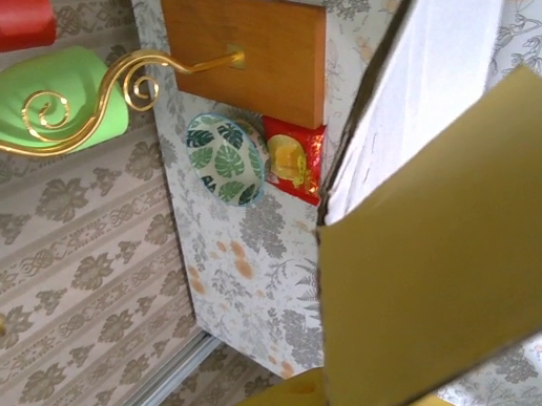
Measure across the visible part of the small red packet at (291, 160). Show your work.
Real size ≈ 6.4 cm
Opposite edges: (270, 159), (321, 163)
Size in pixels = √((321 − 270)² + (163 − 159)²) = 51 px
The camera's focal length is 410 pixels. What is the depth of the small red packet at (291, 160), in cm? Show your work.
Distance = focal length × real size ÷ size in pixels = 410 × 6.4 ÷ 51 = 51.5 cm
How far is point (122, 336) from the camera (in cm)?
76.0
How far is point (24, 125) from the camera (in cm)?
31.4
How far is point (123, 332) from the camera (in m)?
0.759
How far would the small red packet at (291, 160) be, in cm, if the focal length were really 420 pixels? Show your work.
Distance = focal length × real size ÷ size in pixels = 420 × 6.4 ÷ 51 = 52.7 cm
